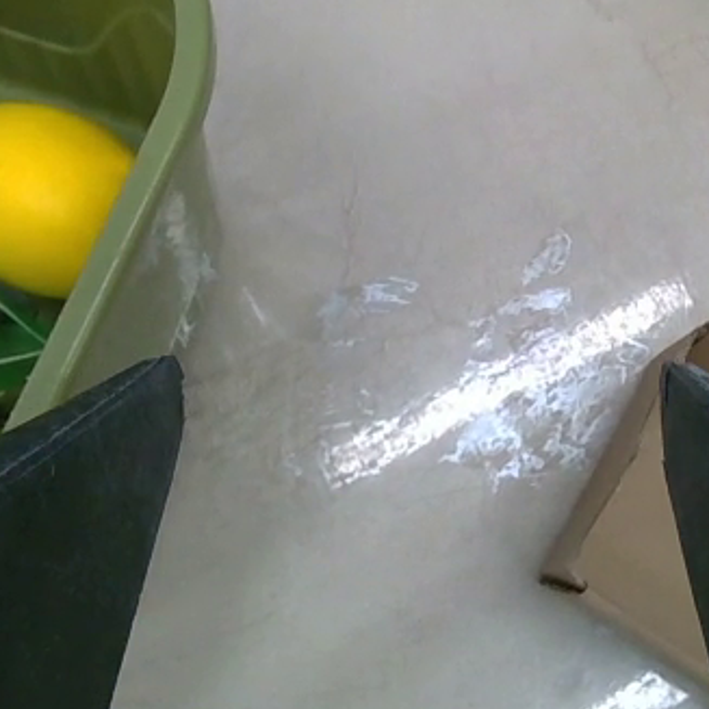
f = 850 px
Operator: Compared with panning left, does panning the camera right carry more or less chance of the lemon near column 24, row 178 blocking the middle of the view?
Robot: less
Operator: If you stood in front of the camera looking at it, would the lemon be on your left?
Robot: no
